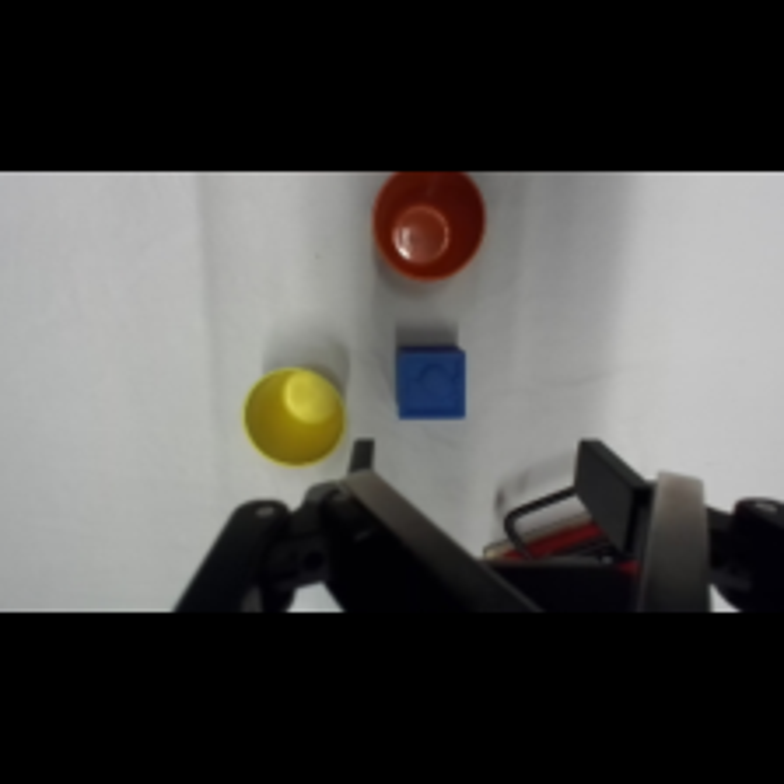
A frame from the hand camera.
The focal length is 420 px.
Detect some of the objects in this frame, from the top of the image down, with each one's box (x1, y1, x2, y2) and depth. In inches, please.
- red cup: [374, 172, 486, 284]; 14.6 in
- blue cube: [396, 346, 466, 420]; 14.2 in
- yellow cup: [245, 368, 346, 469]; 16.0 in

